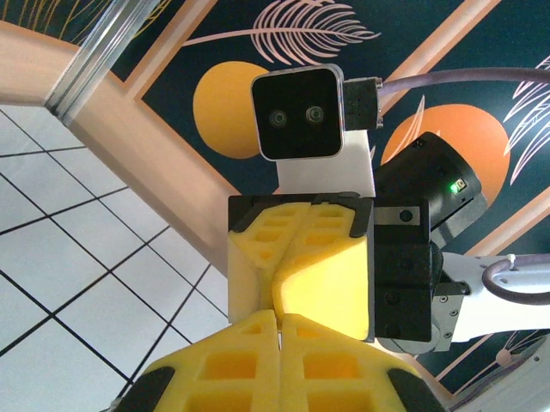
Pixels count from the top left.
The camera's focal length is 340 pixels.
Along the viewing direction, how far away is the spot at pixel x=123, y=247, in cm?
It's about 47.3 centimetres away.
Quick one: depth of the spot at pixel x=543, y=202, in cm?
I'd say 62.2 centimetres.
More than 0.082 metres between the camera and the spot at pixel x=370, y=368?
no
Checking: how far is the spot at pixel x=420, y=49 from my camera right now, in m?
The camera is 0.578 metres from the spot at pixel x=420, y=49.
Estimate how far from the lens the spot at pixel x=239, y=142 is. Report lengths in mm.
The depth is 650 millimetres.
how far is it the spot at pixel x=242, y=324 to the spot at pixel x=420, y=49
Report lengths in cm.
It comes to 63.5 centimetres.
